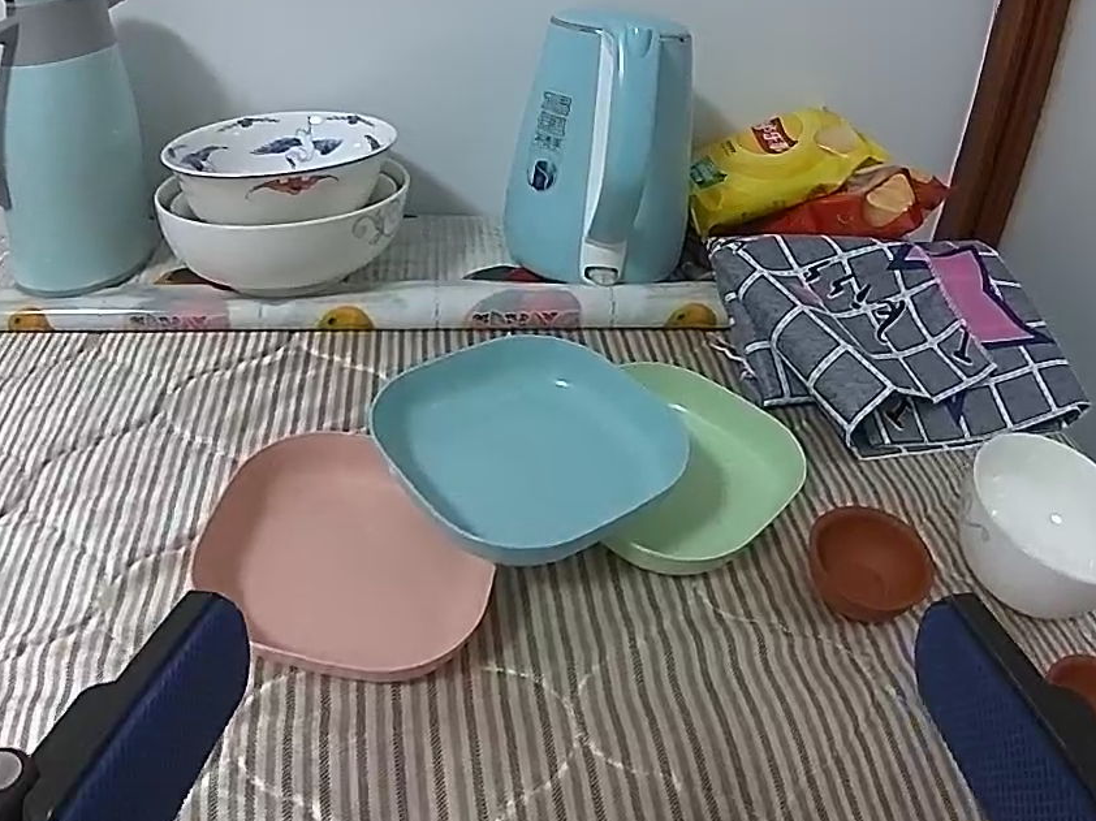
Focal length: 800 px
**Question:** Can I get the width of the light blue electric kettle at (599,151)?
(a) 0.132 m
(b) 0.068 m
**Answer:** a

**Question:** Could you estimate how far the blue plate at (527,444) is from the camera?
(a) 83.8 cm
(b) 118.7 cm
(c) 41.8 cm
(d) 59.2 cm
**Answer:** c

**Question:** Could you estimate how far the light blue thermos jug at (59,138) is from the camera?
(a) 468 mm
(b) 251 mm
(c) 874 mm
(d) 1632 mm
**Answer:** a

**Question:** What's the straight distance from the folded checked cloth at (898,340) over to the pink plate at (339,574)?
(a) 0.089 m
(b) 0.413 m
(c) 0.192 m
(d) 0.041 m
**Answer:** b

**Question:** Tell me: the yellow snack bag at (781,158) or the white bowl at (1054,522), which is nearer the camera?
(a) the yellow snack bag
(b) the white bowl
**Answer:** b

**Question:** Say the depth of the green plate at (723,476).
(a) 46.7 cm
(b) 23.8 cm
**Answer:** a

